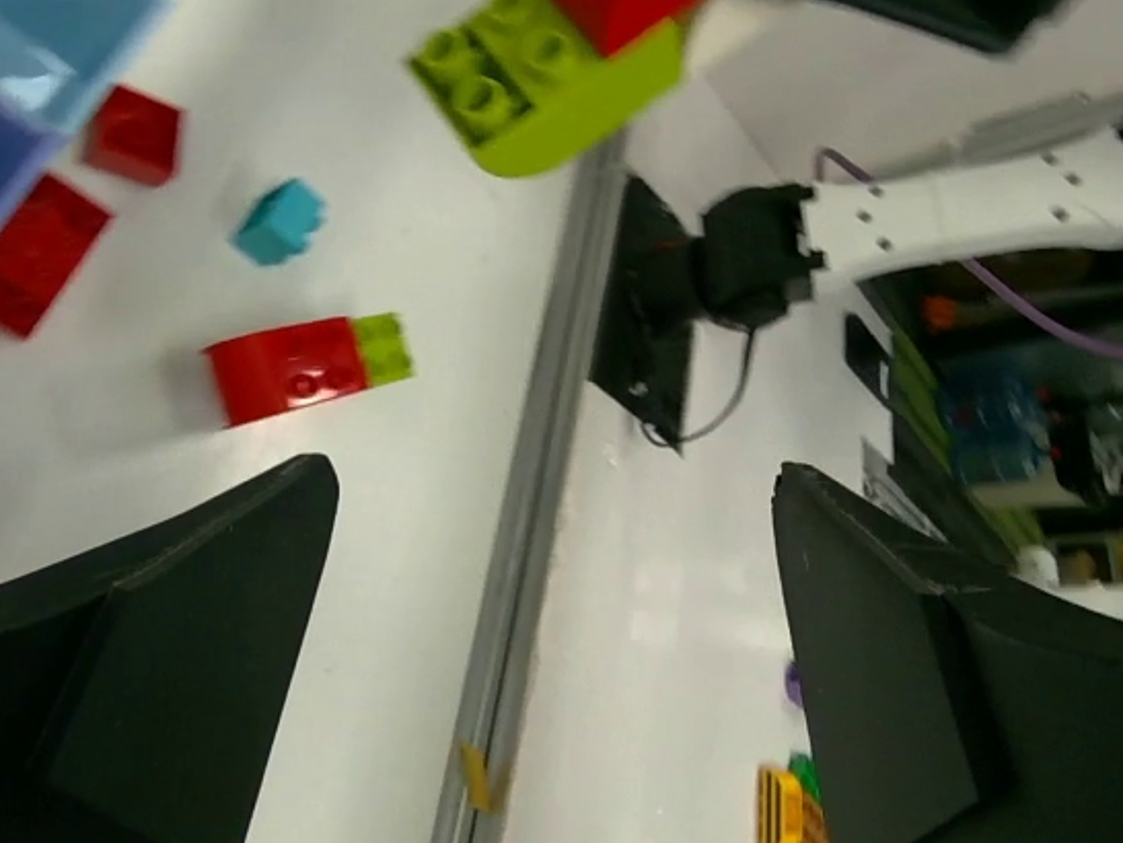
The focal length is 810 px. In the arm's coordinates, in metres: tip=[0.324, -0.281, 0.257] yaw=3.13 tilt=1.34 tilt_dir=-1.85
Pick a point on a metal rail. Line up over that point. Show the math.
Metal rail: at (504, 650)
Where the gripper would land: (73, 572)
Error right in the picture ~ 0.235 m
Error up in the picture ~ -0.021 m
Picture right, in the arm's axes = (cos(yaw), sin(yaw)) = (cos(3.13), sin(3.13)) = (-1.000, 0.012)
Picture up, in the arm's axes = (-sin(yaw), cos(yaw)) = (-0.012, -1.000)
Move = error right * picture right + error up * picture up = 0.235 * (-1.000, 0.012) + (-0.021) * (-0.012, -1.000) = (-0.235, 0.024) m
Target = tip + move = (0.324, -0.281) + (-0.235, 0.024) = (0.089, -0.257) m
Distance to move = sqrt((-0.235)**2 + 0.024**2) = 0.236 m
Lined up already (within 0.02 m)? 0.236 >= 0.02, so no
